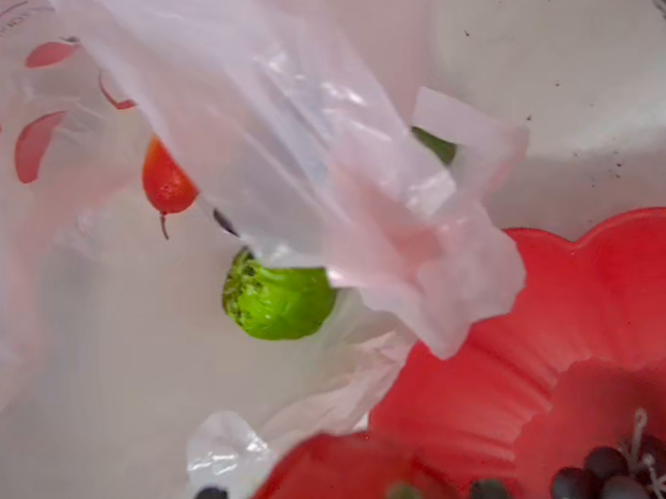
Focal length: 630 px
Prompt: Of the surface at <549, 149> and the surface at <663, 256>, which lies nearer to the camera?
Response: surface at <663, 256>

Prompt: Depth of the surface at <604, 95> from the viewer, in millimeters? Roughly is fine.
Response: 306

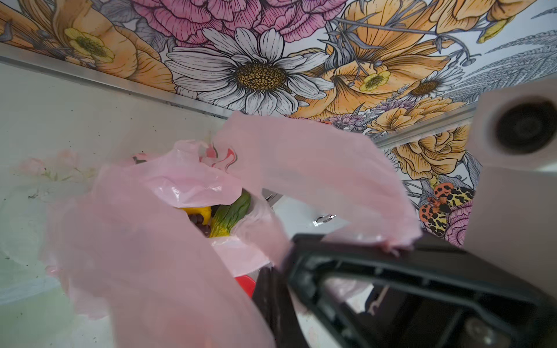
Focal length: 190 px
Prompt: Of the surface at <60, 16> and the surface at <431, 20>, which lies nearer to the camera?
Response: surface at <60, 16>

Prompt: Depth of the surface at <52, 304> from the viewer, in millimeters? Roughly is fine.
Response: 265

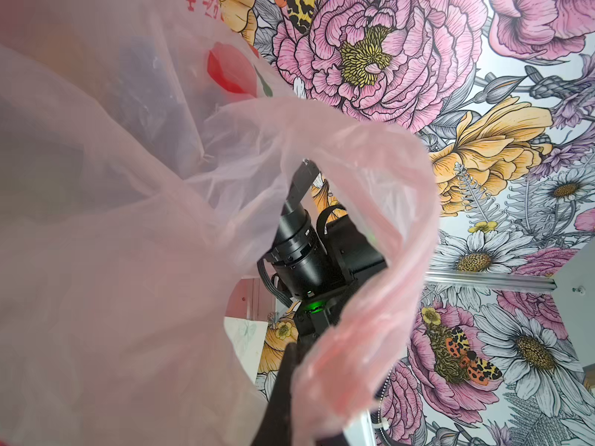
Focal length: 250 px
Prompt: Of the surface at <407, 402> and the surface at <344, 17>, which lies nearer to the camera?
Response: surface at <344, 17>

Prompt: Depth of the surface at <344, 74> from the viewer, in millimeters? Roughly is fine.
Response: 469

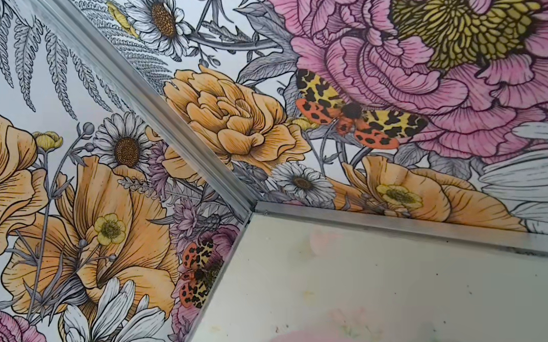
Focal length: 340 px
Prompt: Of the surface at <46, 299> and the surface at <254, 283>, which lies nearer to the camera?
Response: surface at <46, 299>

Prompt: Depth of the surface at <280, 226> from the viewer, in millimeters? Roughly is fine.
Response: 705

